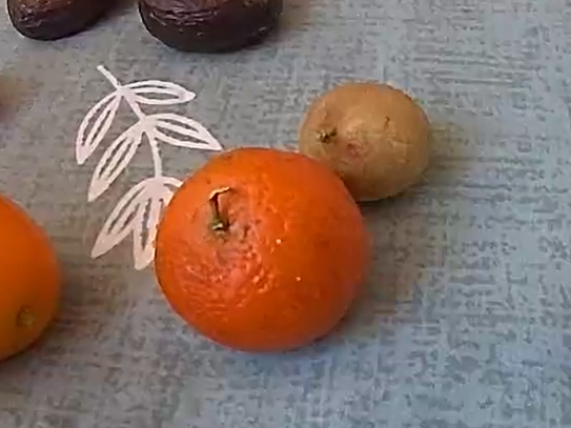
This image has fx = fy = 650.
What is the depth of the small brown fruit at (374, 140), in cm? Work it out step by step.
Real size ≈ 2.7 cm
Endpoints: (322, 95), (418, 178)
Size in pixels = √((418 − 322)² + (178 − 95)²) = 127 px
Depth = focal length × real size ÷ size in pixels = 650 × 2.7 ÷ 127 = 13.8 cm
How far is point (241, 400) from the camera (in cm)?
11.8
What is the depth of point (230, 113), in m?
0.163
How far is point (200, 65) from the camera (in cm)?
17.6
